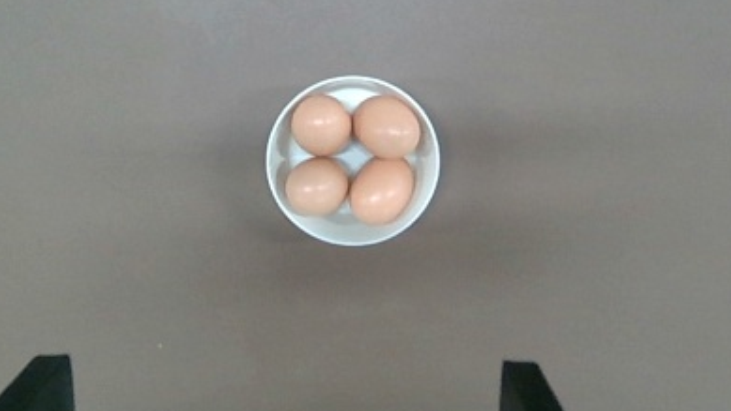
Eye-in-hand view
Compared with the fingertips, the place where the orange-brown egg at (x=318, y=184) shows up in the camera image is higher.
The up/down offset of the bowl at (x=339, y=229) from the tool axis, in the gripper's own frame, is 6.5 cm down.
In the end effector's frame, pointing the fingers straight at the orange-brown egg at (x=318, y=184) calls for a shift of 0.2 cm to the left and 3.0 cm down.
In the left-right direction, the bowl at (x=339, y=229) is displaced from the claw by 1.3 cm to the right.
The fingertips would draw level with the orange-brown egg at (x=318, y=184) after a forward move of 33.8 cm.
